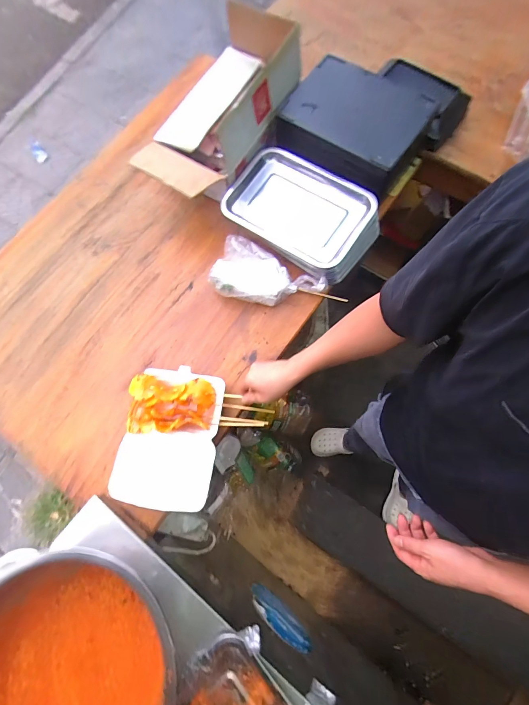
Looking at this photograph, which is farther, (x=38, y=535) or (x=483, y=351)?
(x=38, y=535)

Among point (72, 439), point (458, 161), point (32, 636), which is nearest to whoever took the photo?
point (32, 636)

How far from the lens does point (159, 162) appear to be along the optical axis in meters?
0.679

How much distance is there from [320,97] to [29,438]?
3.317 ft

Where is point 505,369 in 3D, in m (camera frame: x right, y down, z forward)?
(0.200, 0.014, 0.257)

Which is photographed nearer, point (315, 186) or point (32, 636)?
point (32, 636)

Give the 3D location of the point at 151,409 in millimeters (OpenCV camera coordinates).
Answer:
(-231, 116, 638)

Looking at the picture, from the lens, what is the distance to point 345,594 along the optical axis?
3.814ft

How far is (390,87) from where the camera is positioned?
2.416 feet

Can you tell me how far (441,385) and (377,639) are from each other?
4.169 ft

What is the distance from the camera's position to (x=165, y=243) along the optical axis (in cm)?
78.6

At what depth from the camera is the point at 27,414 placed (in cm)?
70.6

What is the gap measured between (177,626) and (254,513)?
73.3 centimetres

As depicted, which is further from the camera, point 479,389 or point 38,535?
point 38,535

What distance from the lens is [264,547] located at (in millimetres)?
1210

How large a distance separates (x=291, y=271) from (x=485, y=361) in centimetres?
52.1

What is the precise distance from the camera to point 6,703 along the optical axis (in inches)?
19.27

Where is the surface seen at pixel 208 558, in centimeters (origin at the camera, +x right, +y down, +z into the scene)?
(-14.6, 53.5, 81.1)

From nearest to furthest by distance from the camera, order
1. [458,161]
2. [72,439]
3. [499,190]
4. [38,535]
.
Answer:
1. [499,190]
2. [72,439]
3. [458,161]
4. [38,535]

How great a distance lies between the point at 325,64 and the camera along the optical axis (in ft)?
2.216

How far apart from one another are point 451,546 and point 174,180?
2.675 feet

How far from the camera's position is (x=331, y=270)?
2.177 feet

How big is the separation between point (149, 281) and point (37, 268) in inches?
12.27
